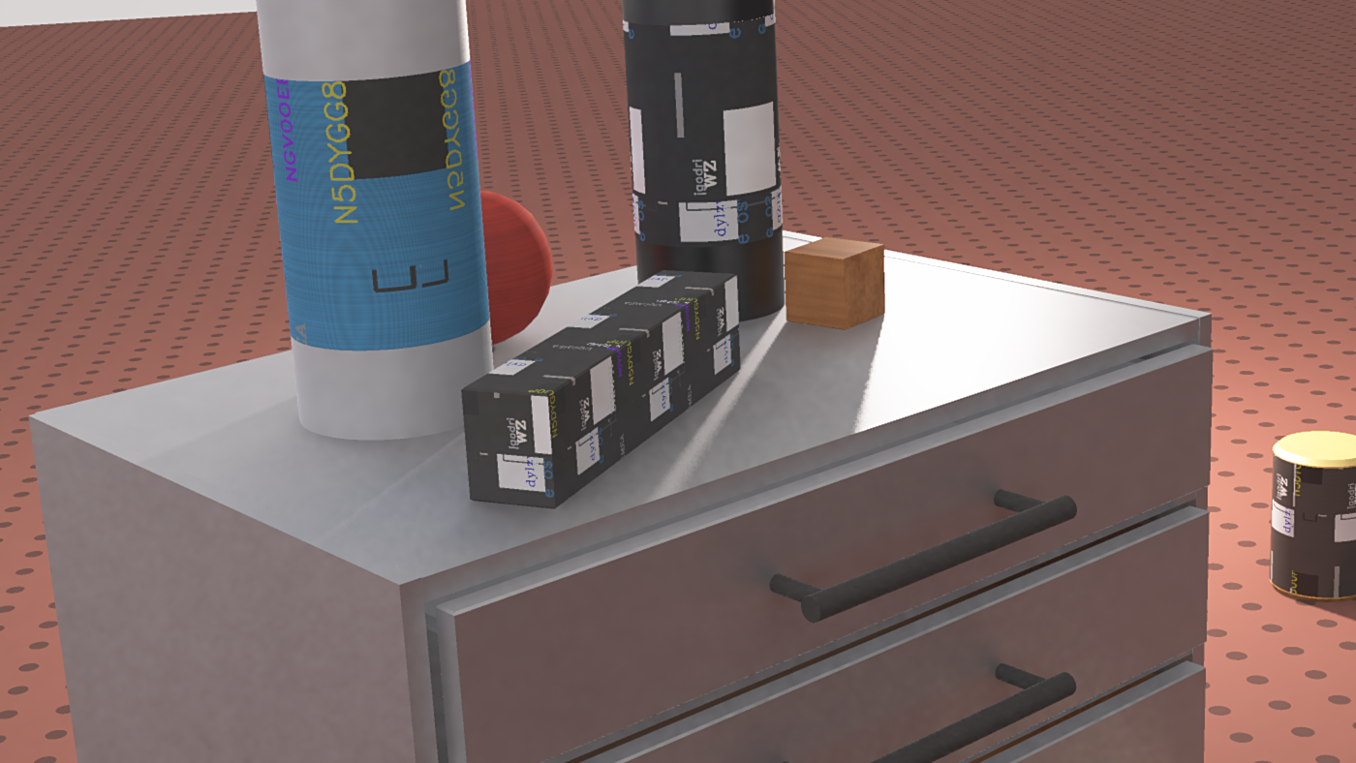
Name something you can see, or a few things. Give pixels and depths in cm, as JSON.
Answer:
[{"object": "box", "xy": [599, 388], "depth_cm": 85.8}]

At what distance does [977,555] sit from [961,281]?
10.89 inches

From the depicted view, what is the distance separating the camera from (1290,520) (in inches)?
61.75

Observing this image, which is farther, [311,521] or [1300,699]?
[1300,699]

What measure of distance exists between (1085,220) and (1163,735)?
5.955ft

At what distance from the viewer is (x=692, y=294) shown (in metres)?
0.953

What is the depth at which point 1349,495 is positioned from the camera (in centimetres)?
154.7

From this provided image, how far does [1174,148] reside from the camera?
3263 millimetres

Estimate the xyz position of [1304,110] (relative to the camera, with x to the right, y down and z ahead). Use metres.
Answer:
(1.024, -0.443, 3.517)

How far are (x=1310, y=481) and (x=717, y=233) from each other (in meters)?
0.665

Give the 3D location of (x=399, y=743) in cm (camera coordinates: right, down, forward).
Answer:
(-10.2, 13.2, 78.7)

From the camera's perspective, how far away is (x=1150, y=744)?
3.502 feet

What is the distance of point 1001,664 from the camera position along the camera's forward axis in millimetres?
975

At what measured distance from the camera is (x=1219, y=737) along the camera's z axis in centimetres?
137.5

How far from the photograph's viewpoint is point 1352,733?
1371 millimetres

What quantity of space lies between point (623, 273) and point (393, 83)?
32.9 centimetres

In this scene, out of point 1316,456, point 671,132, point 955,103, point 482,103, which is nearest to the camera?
point 671,132

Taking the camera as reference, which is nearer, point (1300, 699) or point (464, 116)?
point (464, 116)
